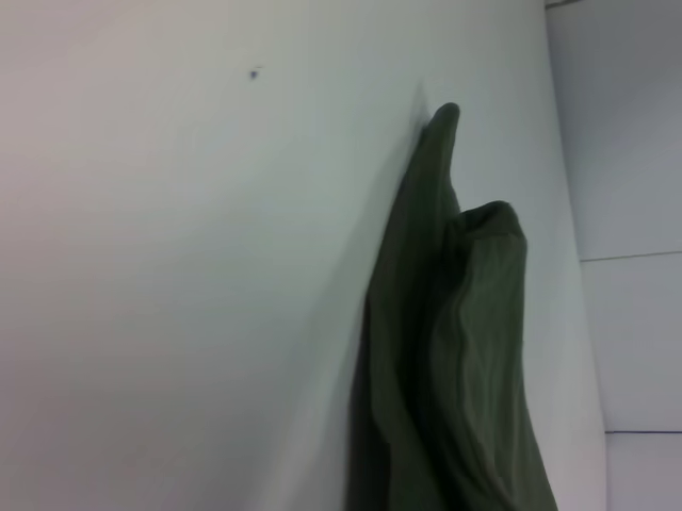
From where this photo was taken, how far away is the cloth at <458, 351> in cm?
21.9 cm.
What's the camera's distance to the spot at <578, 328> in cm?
90.4 cm.
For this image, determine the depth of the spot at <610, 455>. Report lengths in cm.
115.8 cm.
